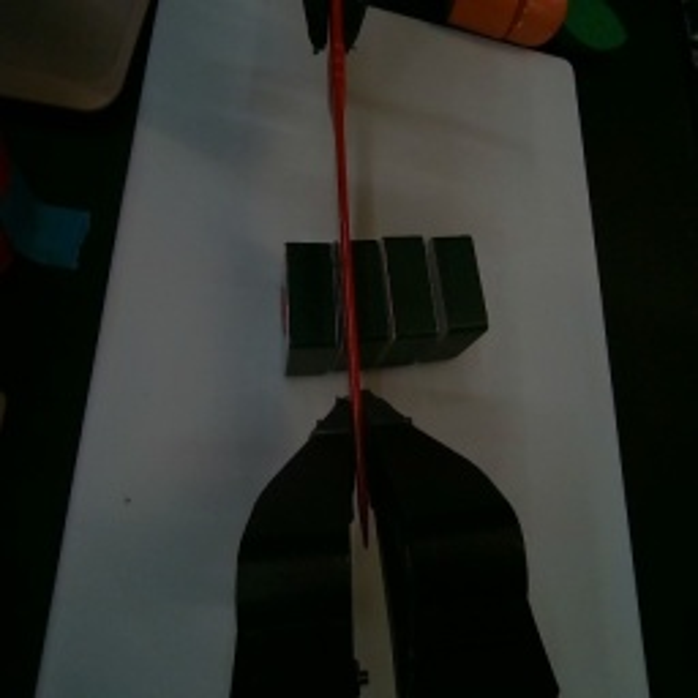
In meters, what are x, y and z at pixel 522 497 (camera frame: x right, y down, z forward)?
(0.079, 0.051, 0.192)

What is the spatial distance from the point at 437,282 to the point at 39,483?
0.172 meters

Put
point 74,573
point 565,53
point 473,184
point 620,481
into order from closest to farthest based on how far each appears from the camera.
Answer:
point 74,573 < point 620,481 < point 473,184 < point 565,53

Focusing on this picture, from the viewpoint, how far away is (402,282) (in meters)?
0.171

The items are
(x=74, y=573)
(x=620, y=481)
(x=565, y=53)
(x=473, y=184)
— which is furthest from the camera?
(x=565, y=53)

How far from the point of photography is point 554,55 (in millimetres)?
269

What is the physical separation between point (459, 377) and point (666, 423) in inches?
4.41

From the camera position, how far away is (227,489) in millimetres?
174

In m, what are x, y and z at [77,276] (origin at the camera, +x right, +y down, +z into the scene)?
(-0.124, -0.025, 0.190)

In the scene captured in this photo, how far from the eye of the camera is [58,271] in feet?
0.621

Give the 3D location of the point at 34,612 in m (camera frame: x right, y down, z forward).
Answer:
(-0.119, 0.074, 0.156)

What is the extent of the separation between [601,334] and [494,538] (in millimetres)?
184

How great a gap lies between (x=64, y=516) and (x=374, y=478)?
13.4cm

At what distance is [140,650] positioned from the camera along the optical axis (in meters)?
0.156

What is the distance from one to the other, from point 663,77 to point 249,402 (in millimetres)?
311

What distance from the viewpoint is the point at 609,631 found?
0.601ft

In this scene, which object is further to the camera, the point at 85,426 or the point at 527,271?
the point at 527,271

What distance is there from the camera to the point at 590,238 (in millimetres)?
234

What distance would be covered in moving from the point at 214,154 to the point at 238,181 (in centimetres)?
1.7

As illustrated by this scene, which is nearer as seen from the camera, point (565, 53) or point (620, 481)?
point (620, 481)

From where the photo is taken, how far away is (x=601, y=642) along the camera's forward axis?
181 mm

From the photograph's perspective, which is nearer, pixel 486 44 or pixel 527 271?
pixel 527 271

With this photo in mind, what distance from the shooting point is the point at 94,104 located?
0.212 m
